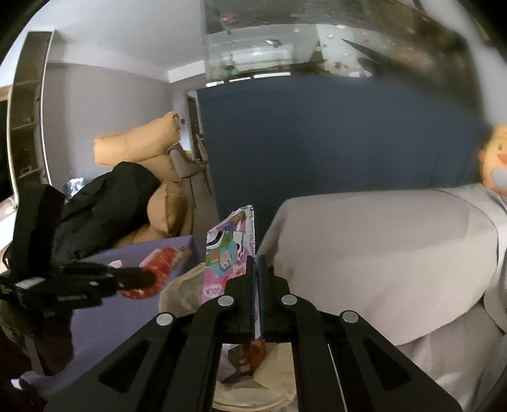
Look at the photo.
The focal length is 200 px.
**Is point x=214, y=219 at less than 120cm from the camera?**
No

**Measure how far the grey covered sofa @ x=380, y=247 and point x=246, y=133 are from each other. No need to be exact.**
Best guess: 33cm.

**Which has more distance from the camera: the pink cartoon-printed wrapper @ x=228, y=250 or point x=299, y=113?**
Point x=299, y=113 is further.

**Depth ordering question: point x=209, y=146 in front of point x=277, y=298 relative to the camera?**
No

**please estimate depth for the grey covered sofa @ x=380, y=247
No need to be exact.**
Looks like 20cm.

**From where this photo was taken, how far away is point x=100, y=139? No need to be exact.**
93cm, roughly.

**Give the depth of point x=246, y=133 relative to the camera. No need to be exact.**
It's about 39cm away.

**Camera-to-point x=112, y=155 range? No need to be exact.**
Roughly 97cm from the viewpoint.

